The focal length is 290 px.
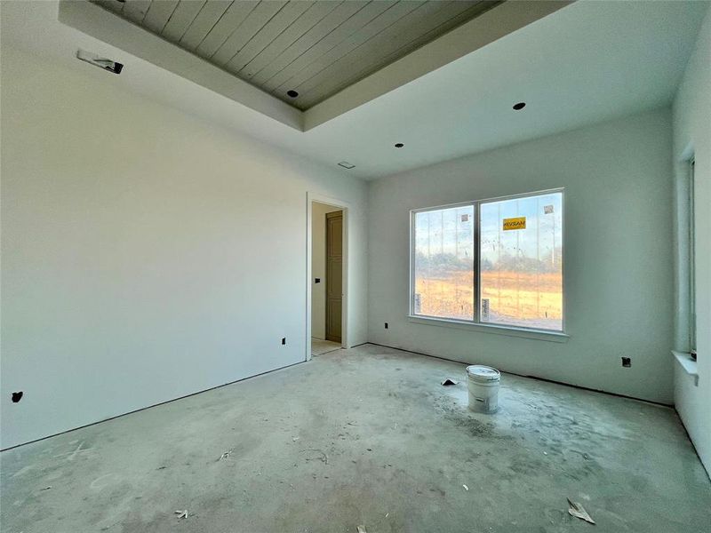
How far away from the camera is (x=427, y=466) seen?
1.92 m

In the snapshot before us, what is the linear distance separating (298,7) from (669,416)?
4515 mm

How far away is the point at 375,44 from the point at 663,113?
288 cm

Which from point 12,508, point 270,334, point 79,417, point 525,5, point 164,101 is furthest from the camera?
point 270,334

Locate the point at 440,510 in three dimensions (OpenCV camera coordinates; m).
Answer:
(0.46, 1.32, 1.57)

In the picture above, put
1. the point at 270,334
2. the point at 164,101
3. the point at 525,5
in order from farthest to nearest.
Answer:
the point at 270,334, the point at 164,101, the point at 525,5

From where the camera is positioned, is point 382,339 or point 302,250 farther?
point 382,339

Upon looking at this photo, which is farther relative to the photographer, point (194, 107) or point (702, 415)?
point (194, 107)

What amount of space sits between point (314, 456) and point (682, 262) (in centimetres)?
350

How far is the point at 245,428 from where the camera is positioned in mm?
2383

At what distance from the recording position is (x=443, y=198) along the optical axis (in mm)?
4371

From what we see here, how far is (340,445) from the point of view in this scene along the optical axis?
2.15 metres

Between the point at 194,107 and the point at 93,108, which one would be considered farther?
the point at 194,107

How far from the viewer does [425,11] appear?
6.93 feet

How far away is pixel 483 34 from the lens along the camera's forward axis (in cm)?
205

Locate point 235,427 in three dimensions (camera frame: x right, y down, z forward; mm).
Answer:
(-987, 1332, 2396)

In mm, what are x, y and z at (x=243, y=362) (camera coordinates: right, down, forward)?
(-1335, 1154, 3475)

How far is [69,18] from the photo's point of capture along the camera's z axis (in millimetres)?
1938

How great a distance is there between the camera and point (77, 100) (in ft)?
7.80

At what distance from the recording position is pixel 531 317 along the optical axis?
141 inches

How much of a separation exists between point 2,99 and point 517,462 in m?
4.42

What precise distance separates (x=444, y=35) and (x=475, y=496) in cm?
318

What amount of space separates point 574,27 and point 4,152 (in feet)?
13.2
